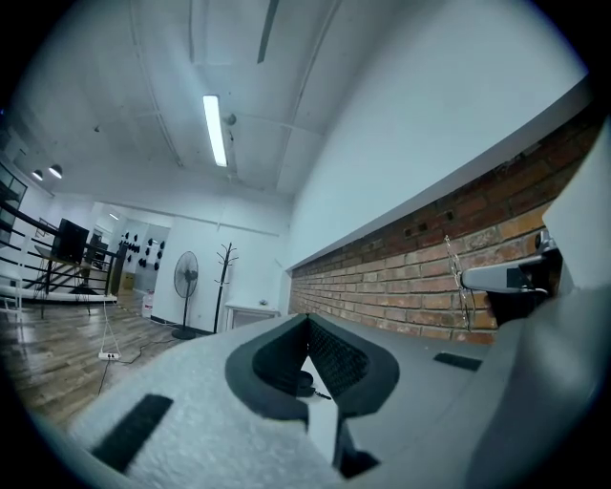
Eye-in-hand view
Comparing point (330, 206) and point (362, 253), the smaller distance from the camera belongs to point (362, 253).
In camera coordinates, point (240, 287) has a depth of 247.9 cm.
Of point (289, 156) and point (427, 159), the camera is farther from point (289, 156).
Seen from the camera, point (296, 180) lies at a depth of 289.6 cm.
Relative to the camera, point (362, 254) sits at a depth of 85.8 cm.
